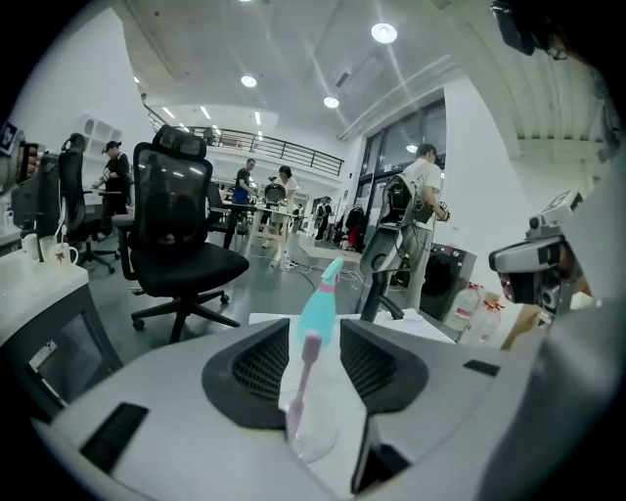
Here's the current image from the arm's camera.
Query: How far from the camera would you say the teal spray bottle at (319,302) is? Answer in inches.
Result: 11.5 in
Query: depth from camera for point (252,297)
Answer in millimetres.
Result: 1177 mm
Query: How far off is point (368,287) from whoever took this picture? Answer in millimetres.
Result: 2031 mm
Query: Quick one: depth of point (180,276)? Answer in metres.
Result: 0.420 m
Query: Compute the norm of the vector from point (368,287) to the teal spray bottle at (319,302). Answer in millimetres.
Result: 1940 mm
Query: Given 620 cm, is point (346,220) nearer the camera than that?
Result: Yes
